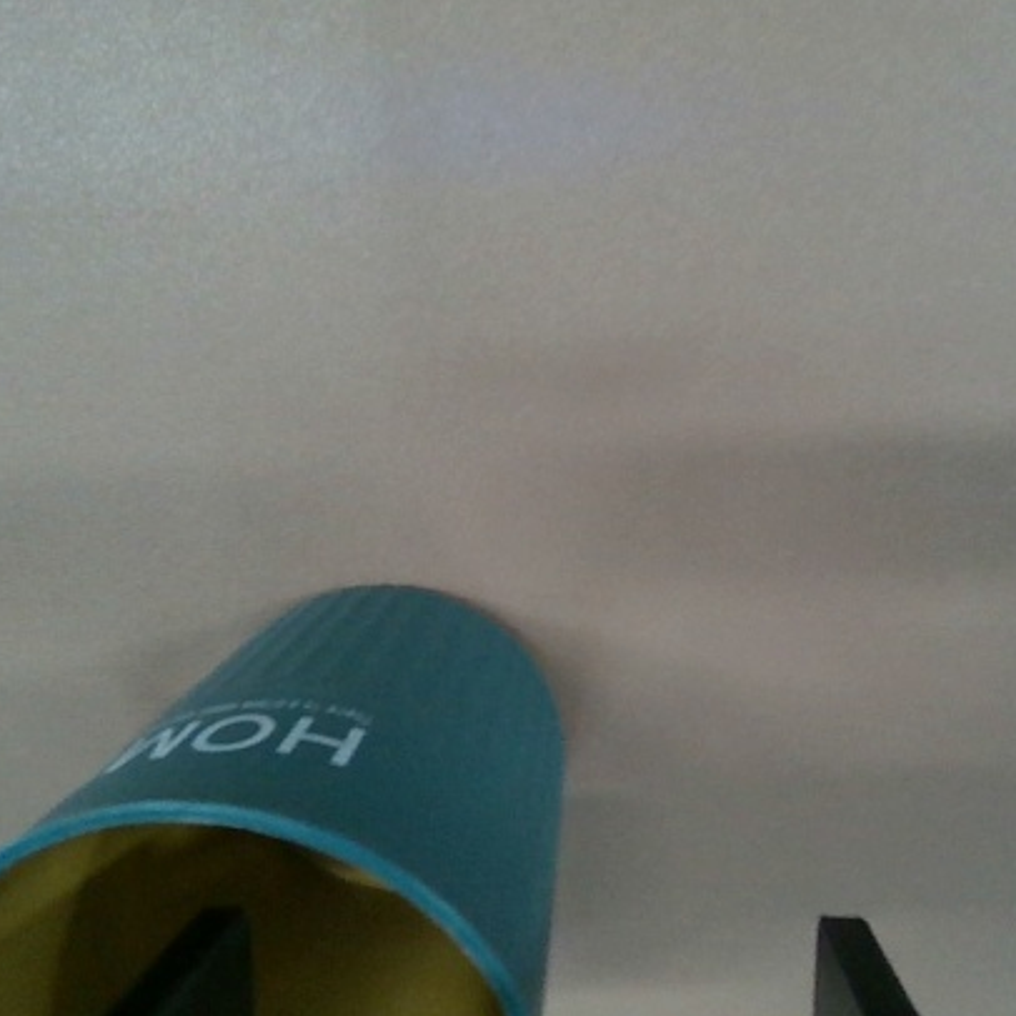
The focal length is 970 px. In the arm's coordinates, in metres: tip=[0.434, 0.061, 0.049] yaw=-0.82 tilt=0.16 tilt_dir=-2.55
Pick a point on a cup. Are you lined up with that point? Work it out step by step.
Cup: at (314, 914)
Going straight down, the gripper lands at: (543, 934)
Error right in the image ≈ -0.052 m
Error up in the image ≈ -0.020 m, ignoring height (the point only appears above the landing spot because of the viewpoint)
Image right, in the arm's axes = (cos(yaw), sin(yaw)) = (cos(-0.82), sin(-0.82)) = (0.682, -0.731)
Image up, in the arm's axes = (-sin(yaw), cos(yaw)) = (0.731, 0.682)
Move = error right × image right + error up × image up = -0.052 × (0.682, -0.731) + (-0.020) × (0.731, 0.682) = (-0.050, 0.024) m
Goal = tip + move = (0.434, 0.061) + (-0.050, 0.024) = (0.384, 0.085) m
Length of the move = √((-0.050)² + 0.024²) = 0.055 m
Lined up (within 0.02 m)? 0.055 ≥ 0.02, so no
